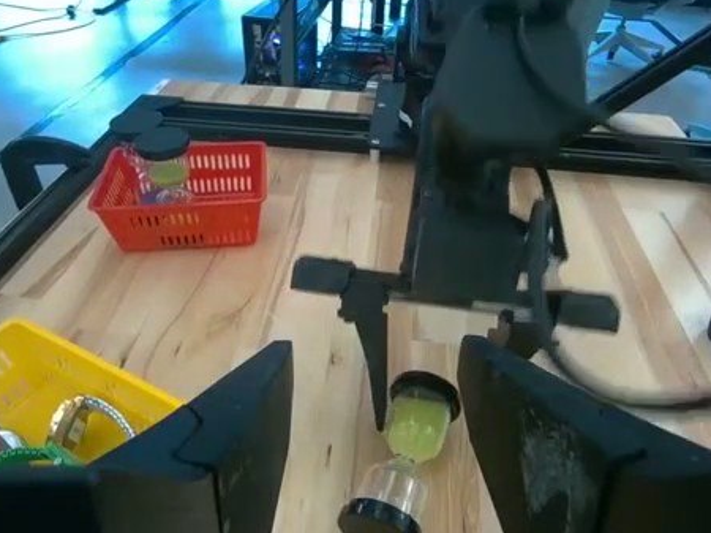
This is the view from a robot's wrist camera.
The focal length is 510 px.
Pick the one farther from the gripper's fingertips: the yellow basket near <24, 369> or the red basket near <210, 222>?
red basket
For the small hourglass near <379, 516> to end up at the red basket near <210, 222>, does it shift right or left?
left
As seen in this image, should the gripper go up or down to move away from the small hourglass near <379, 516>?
up
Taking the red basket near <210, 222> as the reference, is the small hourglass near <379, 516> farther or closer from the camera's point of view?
closer
